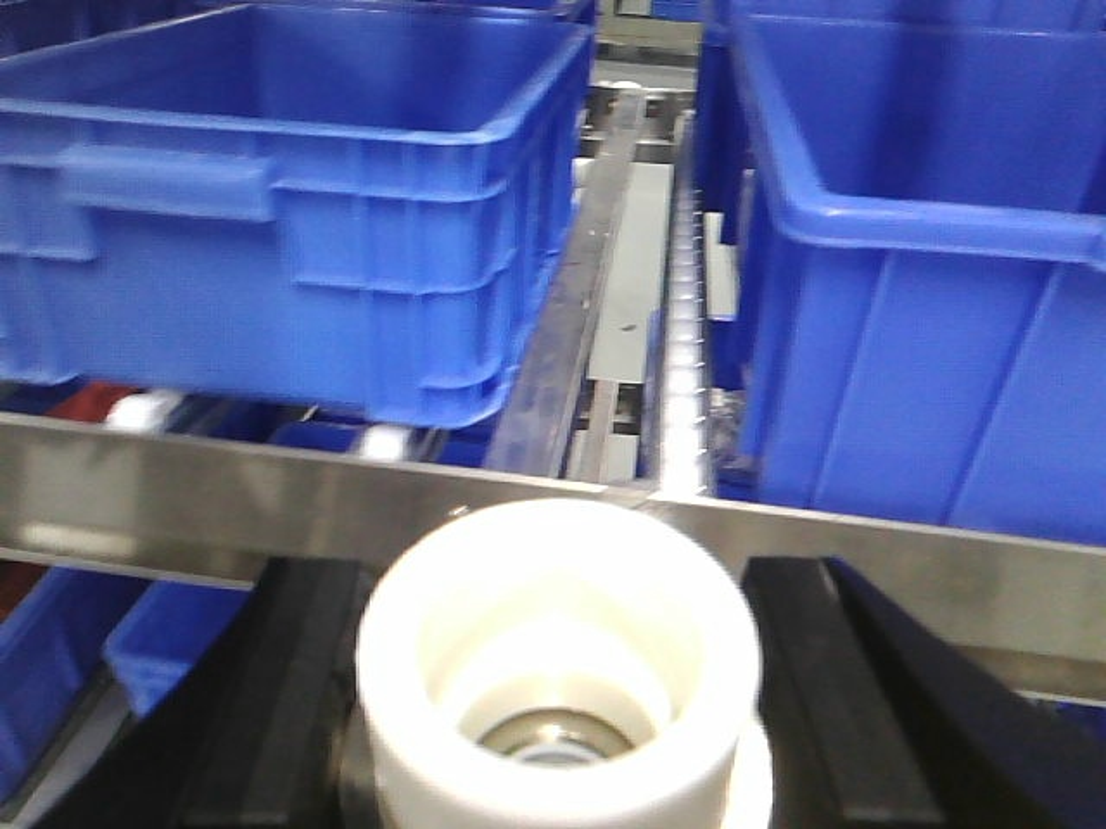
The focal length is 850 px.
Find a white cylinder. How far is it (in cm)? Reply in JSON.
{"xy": [546, 638], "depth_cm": 10.8}
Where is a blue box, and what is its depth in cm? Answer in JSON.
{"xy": [329, 225], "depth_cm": 41.6}
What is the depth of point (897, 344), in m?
0.362
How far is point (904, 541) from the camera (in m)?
0.426
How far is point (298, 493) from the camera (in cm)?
47.4
